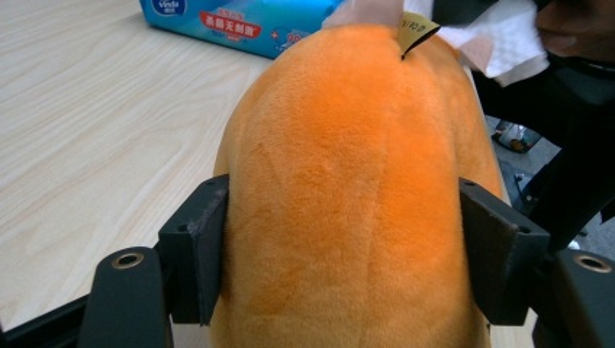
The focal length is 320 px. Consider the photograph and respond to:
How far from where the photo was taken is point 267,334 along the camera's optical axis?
6.3 cm

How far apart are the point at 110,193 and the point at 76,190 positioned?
0.018 m

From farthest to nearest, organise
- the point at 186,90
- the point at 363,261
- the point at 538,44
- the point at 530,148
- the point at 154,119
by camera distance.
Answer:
the point at 530,148, the point at 186,90, the point at 154,119, the point at 538,44, the point at 363,261

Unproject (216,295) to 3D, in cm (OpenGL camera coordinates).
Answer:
(-2.2, -2.9, -7.6)

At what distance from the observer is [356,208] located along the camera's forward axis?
65mm

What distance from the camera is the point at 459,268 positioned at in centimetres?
6.7

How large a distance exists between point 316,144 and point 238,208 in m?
0.025

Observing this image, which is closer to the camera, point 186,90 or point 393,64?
point 393,64

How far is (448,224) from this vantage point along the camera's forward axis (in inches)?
2.66

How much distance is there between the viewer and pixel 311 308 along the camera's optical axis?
0.198ft

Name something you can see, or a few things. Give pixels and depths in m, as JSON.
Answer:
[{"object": "small yellow tag", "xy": [415, 29], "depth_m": 0.086}]

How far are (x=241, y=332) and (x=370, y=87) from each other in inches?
2.47

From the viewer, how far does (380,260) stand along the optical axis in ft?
0.201

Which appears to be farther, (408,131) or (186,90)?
(186,90)

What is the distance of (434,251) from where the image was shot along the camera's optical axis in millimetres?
64

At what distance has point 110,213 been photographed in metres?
0.163

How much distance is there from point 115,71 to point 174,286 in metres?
0.253

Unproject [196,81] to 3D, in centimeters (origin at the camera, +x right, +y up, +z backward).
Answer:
(-9.4, 7.9, -26.7)
